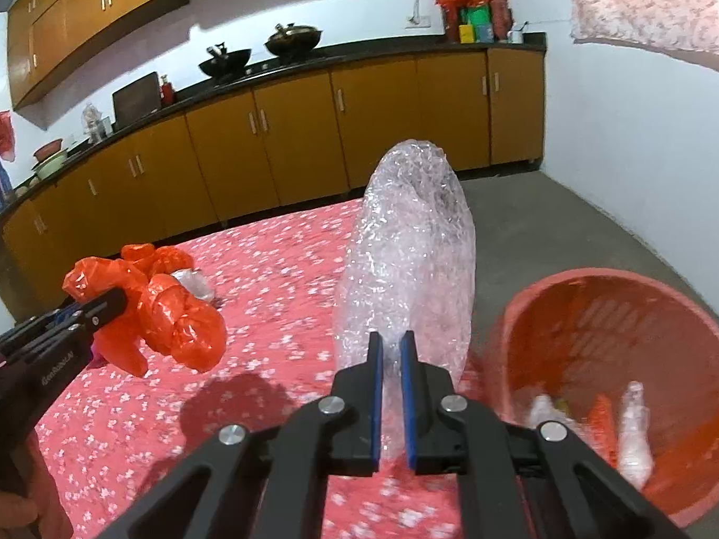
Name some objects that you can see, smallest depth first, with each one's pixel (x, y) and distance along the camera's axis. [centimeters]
1. black wok: [232, 63], 131.5 cm
2. red bottle: [167, 94], 148.9 cm

